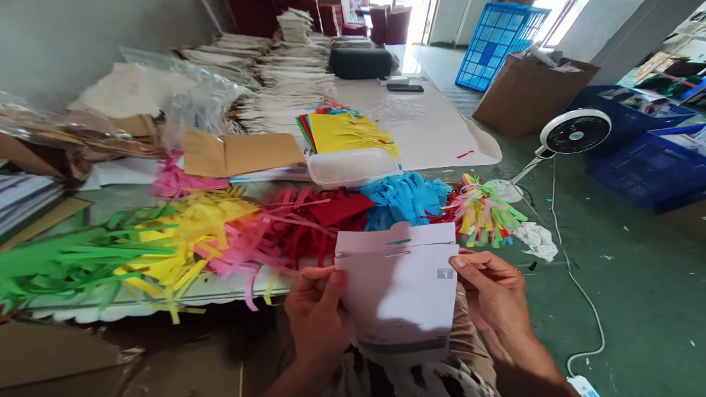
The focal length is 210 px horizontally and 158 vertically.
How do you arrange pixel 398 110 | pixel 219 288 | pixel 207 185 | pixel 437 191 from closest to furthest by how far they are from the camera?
pixel 219 288, pixel 437 191, pixel 207 185, pixel 398 110

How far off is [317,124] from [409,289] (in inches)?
19.41

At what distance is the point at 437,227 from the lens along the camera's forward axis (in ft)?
0.751

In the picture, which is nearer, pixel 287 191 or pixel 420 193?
pixel 420 193

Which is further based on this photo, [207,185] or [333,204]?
[207,185]

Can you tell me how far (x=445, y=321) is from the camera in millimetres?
265

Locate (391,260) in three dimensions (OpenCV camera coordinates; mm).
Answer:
(47, 101, 242)

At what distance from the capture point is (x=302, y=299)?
0.238 metres

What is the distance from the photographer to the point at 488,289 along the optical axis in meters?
0.204

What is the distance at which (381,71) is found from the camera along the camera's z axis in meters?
1.037

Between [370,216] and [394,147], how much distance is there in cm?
30.3

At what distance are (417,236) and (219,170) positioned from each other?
446mm

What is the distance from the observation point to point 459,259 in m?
0.232

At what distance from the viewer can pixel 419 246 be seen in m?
0.236

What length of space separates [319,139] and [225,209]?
288mm

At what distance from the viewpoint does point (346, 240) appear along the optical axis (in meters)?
0.228

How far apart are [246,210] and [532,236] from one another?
0.563m

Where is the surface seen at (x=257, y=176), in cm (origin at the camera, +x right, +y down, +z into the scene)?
(-22.5, -6.8, 53.6)

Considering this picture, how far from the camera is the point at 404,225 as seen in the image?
0.220m

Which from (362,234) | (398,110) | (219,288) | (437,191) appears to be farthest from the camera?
(398,110)

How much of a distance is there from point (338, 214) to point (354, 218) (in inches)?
1.68

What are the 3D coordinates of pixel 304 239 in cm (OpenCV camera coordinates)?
(-8.6, 9.8, 38.2)

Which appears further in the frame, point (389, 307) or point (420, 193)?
point (420, 193)
